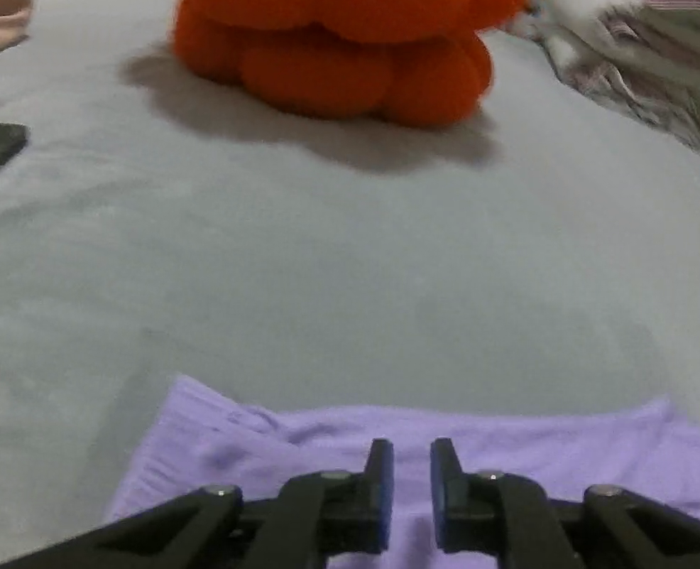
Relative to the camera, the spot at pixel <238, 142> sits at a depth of 39.5 centimeters.
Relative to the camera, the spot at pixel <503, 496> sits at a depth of 8.9 centimeters.
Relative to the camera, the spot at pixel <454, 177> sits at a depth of 44.3 centimeters.
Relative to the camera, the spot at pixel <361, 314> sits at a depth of 27.4 centimeters.
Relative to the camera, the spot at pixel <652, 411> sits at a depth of 25.3 centimeters.
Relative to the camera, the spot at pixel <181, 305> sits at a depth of 24.7 centimeters.
